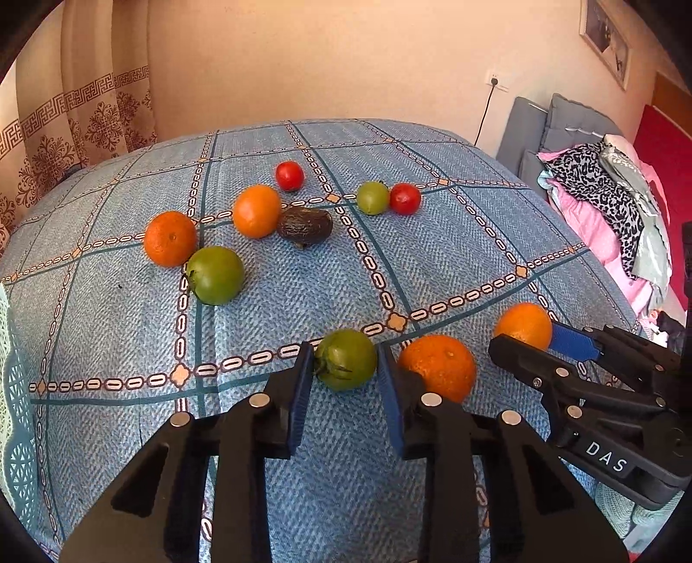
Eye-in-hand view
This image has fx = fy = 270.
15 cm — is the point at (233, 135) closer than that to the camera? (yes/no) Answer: No.
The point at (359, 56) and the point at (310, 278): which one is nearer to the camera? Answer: The point at (310, 278) is the nearer one.
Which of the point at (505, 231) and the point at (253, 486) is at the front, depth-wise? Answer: The closer one is the point at (253, 486).
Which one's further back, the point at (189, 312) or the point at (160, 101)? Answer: The point at (160, 101), it's more distant.
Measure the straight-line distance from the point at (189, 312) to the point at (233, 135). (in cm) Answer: Around 31.3 cm.
